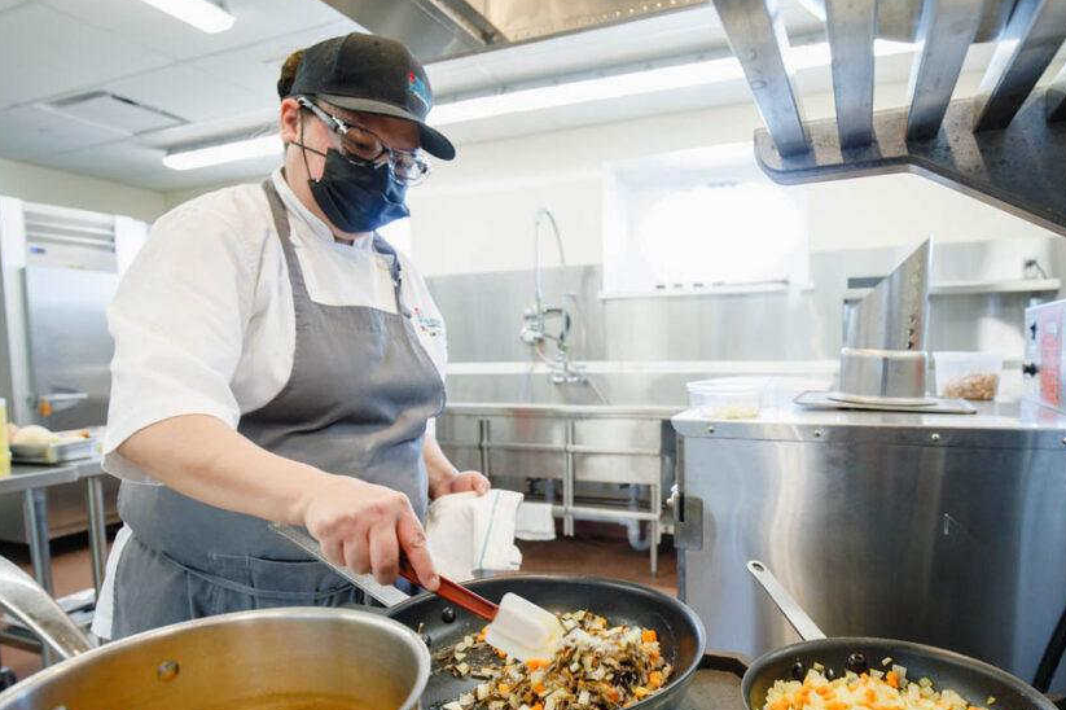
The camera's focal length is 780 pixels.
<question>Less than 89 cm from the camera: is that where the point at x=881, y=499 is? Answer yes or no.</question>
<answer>No.</answer>
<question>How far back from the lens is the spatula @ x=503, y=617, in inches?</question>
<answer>29.8 in.</answer>
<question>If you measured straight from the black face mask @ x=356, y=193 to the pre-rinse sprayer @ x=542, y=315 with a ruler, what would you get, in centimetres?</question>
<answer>281.9 cm.</answer>
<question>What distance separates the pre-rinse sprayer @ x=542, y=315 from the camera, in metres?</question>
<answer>3.871 m.</answer>
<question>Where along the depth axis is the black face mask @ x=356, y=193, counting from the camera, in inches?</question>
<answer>41.7 in.</answer>
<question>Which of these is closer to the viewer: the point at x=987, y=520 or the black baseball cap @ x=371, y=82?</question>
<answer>The black baseball cap @ x=371, y=82.</answer>
